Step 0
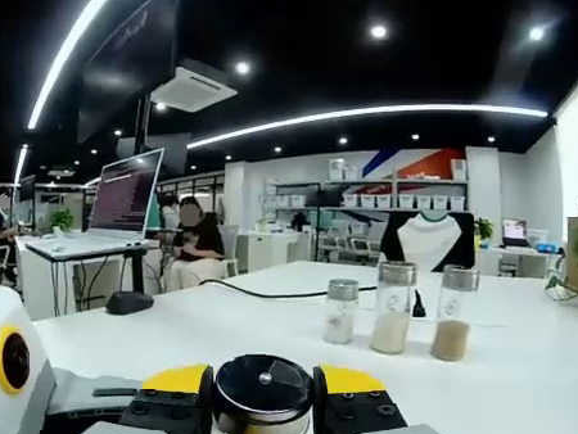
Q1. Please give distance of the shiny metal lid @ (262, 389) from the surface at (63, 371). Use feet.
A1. approximately 0.4 ft

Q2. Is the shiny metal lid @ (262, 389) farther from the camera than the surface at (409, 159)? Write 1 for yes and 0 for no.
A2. 0

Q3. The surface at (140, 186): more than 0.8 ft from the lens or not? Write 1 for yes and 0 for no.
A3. 1

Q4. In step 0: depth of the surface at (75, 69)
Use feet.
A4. approximately 7.2 ft

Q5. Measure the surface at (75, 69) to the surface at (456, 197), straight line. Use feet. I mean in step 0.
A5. approximately 20.1 ft

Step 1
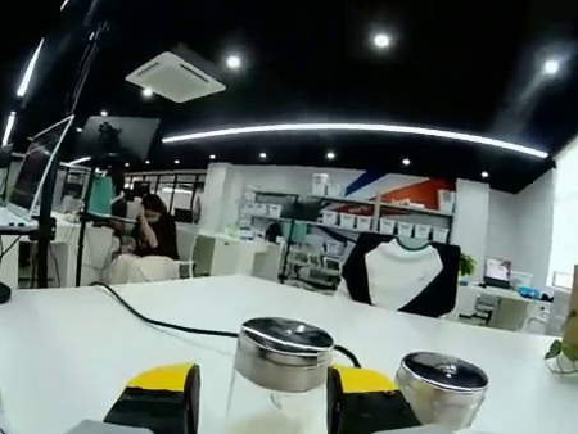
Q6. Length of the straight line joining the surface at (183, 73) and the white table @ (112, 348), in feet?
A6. approximately 9.9 ft

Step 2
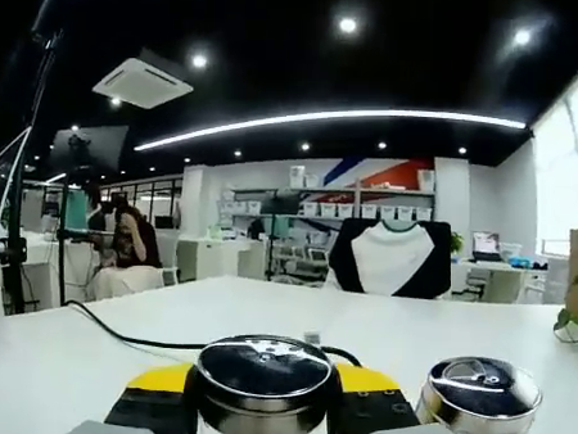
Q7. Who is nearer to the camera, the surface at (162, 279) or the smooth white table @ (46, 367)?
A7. the smooth white table @ (46, 367)

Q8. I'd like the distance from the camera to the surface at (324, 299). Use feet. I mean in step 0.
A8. approximately 1.9 ft

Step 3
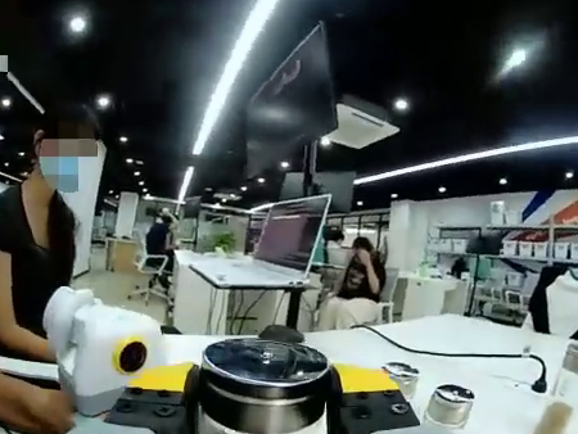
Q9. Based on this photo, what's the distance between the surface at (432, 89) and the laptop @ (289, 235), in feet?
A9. approximately 9.3 ft

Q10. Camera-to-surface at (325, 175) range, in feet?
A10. approximately 6.9 ft

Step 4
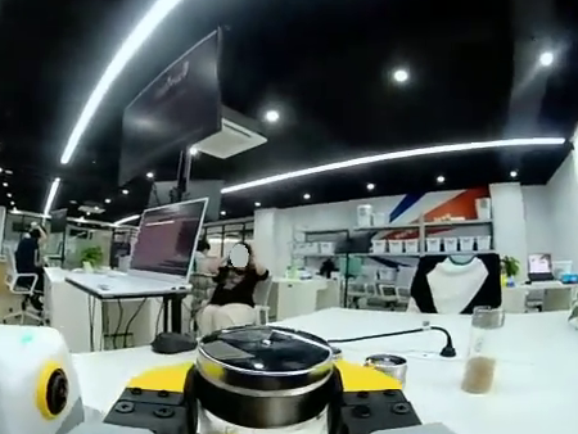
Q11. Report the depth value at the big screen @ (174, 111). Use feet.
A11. approximately 2.3 ft

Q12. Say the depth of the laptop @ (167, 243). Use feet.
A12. approximately 2.4 ft

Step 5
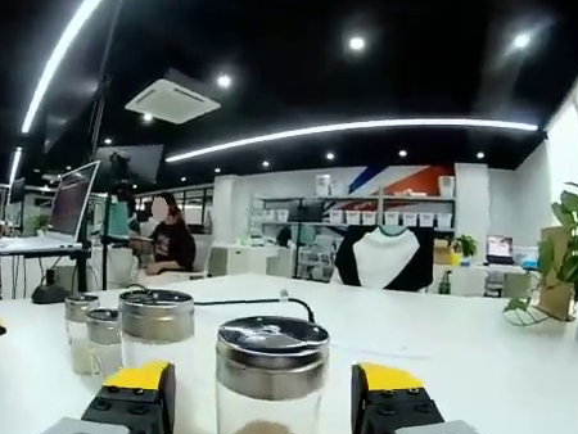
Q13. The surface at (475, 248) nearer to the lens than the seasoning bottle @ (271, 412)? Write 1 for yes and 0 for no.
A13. 0

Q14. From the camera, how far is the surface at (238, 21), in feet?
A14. approximately 6.7 ft

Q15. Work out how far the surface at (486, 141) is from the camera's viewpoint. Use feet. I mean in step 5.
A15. approximately 12.5 ft

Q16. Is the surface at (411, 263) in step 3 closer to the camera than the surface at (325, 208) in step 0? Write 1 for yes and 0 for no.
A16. 0

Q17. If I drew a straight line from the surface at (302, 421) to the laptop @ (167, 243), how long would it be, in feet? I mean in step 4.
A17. approximately 2.4 ft

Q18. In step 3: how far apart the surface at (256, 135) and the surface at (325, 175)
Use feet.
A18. approximately 3.8 ft

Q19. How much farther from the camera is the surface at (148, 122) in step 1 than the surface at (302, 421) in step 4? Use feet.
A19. 5.1 ft

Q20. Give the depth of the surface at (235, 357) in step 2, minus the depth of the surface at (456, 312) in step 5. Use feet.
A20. -1.6 ft

